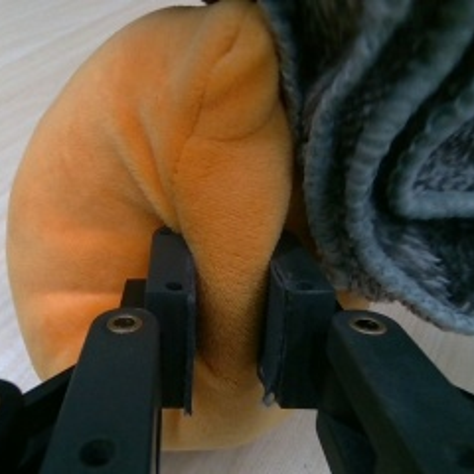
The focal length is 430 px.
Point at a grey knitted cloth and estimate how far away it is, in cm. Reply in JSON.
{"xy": [449, 172], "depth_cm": 9.0}
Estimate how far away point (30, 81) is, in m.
0.322
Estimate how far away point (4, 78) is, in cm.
32.6
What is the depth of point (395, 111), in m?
0.077
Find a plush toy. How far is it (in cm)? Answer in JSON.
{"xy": [249, 111], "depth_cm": 8.4}
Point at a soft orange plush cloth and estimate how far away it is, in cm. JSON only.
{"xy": [158, 151], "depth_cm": 8.4}
